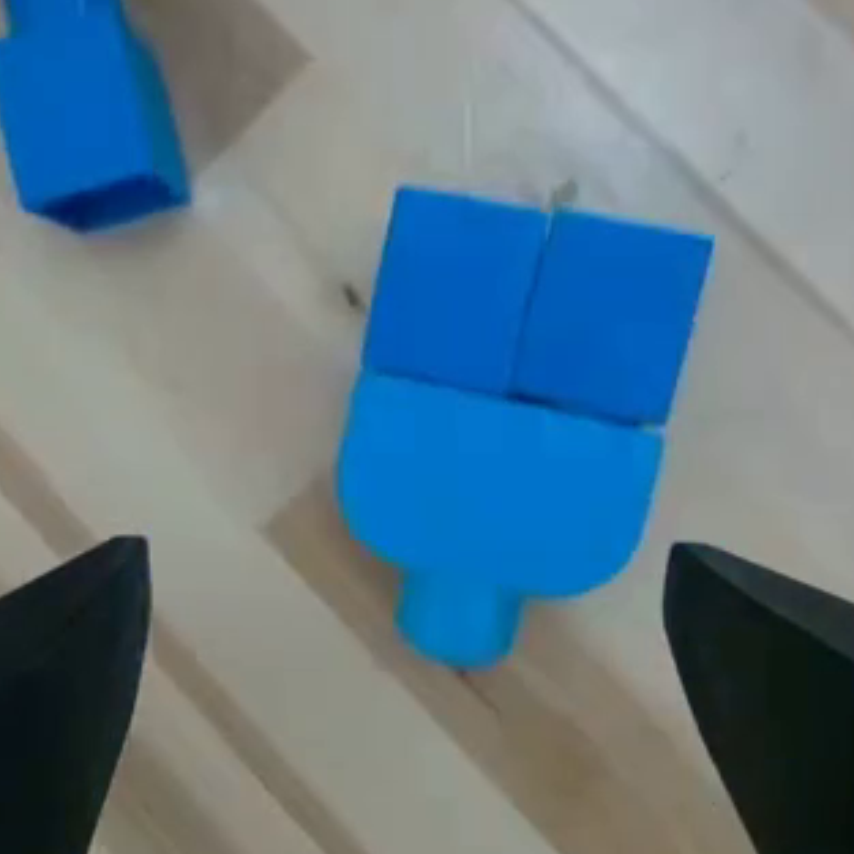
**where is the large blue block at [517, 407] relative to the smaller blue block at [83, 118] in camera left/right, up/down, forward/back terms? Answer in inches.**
3.6 in to the right, 2.5 in down, 0.6 in back

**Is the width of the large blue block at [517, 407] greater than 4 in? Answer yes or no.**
no

